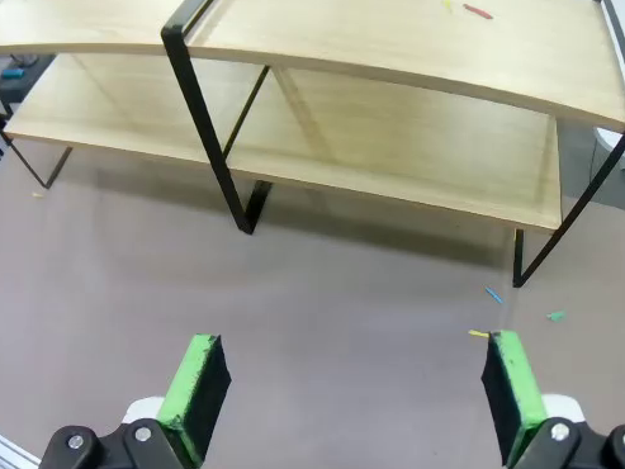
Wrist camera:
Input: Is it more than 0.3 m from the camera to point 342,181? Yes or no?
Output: yes
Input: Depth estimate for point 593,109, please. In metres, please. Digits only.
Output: 0.313
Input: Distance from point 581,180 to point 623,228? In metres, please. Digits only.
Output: 0.895
